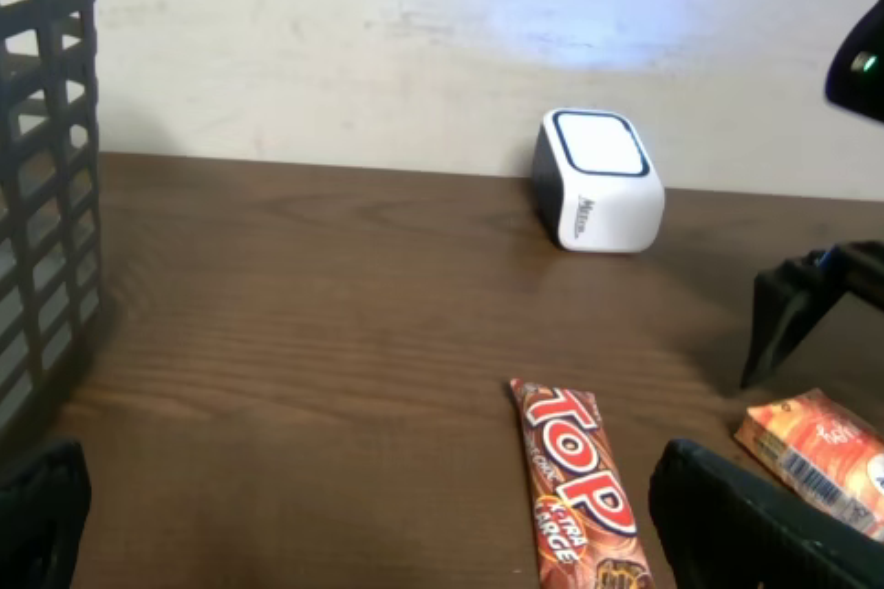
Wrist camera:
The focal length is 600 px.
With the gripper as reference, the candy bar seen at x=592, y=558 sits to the right.
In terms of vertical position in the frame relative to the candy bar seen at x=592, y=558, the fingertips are further up.
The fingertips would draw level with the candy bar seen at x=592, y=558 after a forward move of 4 inches.
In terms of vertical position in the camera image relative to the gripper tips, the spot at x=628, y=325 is further up.
